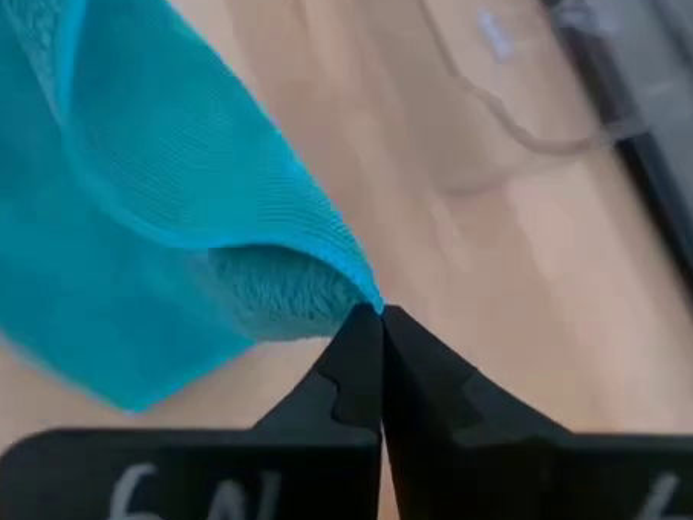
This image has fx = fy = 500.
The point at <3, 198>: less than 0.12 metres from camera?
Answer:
no
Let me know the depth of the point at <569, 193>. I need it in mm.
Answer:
about 369 millimetres
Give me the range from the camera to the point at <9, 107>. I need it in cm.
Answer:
about 26.8 centimetres
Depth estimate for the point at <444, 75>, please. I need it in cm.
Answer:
about 36.5 centimetres
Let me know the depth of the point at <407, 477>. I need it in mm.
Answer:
about 78 millimetres
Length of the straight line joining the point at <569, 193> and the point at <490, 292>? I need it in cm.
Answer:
about 10.3 centimetres
